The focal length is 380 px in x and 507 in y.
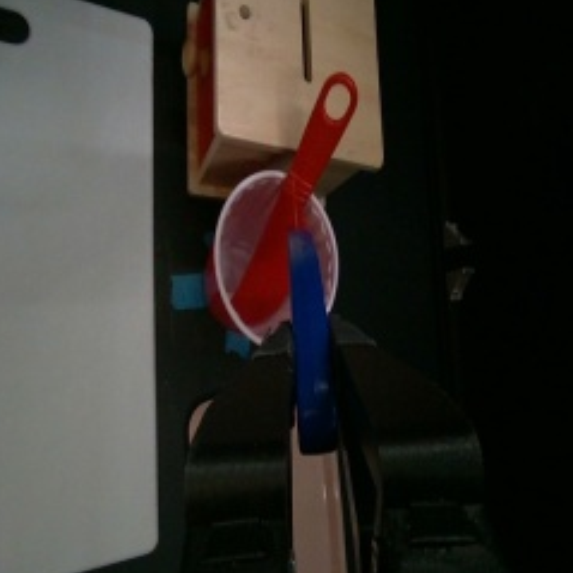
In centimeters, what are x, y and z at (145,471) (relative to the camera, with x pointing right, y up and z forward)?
(-11.6, -11.4, 30.9)

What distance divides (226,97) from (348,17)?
0.450 feet

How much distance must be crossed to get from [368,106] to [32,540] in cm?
36.3

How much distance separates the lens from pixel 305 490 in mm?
379

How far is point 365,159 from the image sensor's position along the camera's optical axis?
0.316 meters

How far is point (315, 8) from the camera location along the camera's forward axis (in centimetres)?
31.0

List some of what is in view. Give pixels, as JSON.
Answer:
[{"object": "red utensil", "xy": [322, 142]}]

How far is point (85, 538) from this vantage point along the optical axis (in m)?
0.286

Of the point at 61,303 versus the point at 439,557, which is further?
the point at 61,303

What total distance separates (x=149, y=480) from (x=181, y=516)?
1.49 inches

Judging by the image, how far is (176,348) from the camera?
1.110 feet

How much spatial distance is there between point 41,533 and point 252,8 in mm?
330

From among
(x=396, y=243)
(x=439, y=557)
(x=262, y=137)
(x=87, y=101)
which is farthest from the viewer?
(x=396, y=243)

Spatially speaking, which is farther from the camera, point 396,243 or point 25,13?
point 396,243

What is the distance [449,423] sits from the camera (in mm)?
77

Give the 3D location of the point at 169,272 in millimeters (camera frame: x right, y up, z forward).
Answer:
(-106, 10, 344)

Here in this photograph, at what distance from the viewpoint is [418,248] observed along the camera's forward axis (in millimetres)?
484

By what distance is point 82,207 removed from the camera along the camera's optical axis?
0.311m
